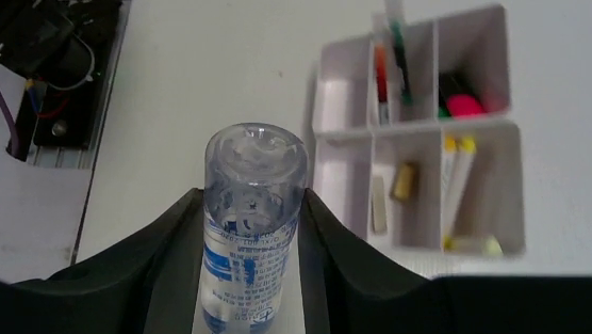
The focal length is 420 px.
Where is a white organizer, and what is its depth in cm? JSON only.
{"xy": [357, 149], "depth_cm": 38.8}
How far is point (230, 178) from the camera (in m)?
0.122
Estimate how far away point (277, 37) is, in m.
0.495
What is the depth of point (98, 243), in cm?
45.2
